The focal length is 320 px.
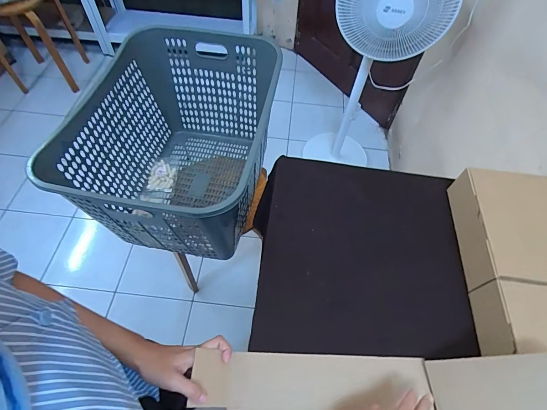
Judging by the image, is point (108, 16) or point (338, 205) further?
point (108, 16)

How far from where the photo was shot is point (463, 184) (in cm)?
58.3

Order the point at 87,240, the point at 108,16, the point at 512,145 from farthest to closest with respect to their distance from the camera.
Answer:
the point at 108,16 → the point at 87,240 → the point at 512,145

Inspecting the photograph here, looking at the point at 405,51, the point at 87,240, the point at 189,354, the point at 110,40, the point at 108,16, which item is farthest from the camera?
the point at 108,16

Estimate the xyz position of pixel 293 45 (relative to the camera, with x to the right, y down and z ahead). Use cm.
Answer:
(13.7, -110.4, 223.1)

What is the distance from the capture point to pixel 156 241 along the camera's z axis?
0.781 meters

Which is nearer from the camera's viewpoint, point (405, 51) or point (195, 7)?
point (405, 51)

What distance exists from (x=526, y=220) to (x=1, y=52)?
2357 mm

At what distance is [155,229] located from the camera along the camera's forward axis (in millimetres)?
693

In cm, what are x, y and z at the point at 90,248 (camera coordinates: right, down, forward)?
(-84.2, 20.0, 148.1)

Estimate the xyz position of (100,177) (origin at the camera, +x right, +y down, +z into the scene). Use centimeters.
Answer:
(-43.9, -7.0, 82.0)

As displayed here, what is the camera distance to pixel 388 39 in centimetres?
102.4

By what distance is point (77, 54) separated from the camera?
1891 mm

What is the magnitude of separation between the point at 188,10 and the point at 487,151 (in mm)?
1918

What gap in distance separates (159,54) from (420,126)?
3.717 feet

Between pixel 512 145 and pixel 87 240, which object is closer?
pixel 512 145

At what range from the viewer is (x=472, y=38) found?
3.317 feet

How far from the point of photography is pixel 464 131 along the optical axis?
1277 mm

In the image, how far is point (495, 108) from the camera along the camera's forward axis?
1.144 meters

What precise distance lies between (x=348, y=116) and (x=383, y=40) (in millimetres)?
430

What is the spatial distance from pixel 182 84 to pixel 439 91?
982 mm

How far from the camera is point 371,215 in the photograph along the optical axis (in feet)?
1.973

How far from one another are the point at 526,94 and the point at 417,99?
40.4 centimetres
